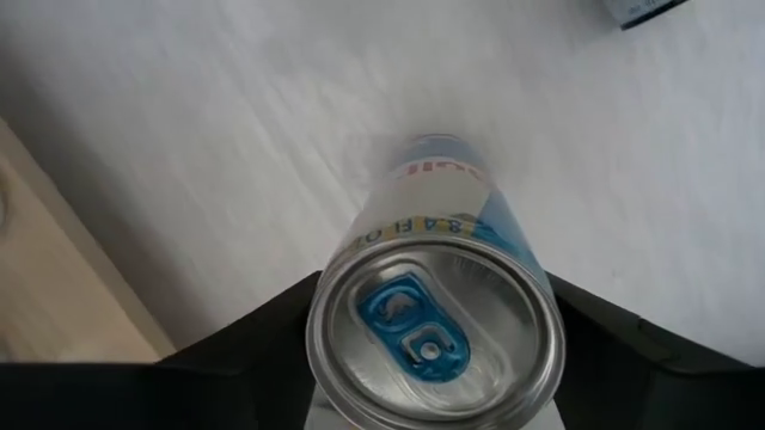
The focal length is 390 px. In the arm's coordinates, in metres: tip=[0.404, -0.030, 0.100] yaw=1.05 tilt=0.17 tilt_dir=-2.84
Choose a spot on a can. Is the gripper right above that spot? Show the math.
Can: pixel (434, 313)
Going straight down, the gripper lands at: (421, 286)
Gap right in the picture ≈ 0.004 m
Gap up in the picture ≈ 0.009 m, ignoring height (the point only appears below the landing spot because of the viewpoint)
Picture right, in the arm's axes = (cos(yaw), sin(yaw)) = (cos(1.05), sin(1.05)) = (0.498, 0.867)
Picture up, in the arm's axes = (-sin(yaw), cos(yaw)) = (-0.867, 0.498)
Move = gap right · picture right + gap up · picture up = 0.004 · (0.498, 0.867) + 0.009 · (-0.867, 0.498) = (-0.006, 0.008) m
Target = tip + move = (0.404, -0.030) + (-0.006, 0.008) = (0.398, -0.022) m
Length of the move = √((-0.006)² + 0.008²) = 0.010 m
Lined up (within 0.02 m)? 0.010 < 0.02, so yes
